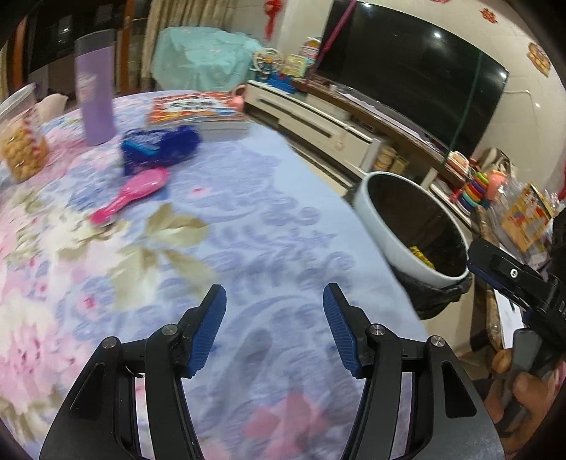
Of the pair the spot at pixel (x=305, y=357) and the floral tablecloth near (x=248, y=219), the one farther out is the floral tablecloth near (x=248, y=219).
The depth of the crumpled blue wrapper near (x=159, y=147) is 21.5cm.
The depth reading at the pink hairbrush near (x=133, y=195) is 18.9cm.
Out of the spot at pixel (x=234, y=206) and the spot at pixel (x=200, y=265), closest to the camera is the spot at pixel (x=200, y=265).
